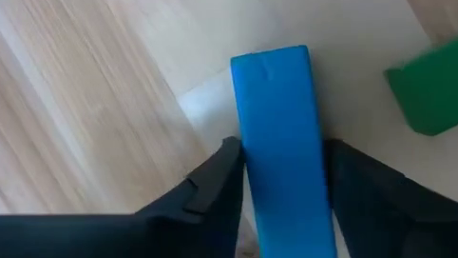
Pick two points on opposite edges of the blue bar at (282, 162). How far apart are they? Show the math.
Actual size ≈ 2.3 cm
Edges: (247, 168), (322, 156)
Size in the image = sqrt((322 - 247)^2 + (168 - 156)^2) = 76 px
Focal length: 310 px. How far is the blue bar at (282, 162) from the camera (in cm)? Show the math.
Depth = focal length * actual size / size in the image = 310 * 2.3 / 76 = 9.4 cm
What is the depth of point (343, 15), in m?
0.099
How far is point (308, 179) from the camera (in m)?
0.092
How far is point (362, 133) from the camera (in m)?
0.101
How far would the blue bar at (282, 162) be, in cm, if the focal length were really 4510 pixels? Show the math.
Depth = focal length * actual size / size in the image = 4510 * 2.3 / 76 = 136.5 cm
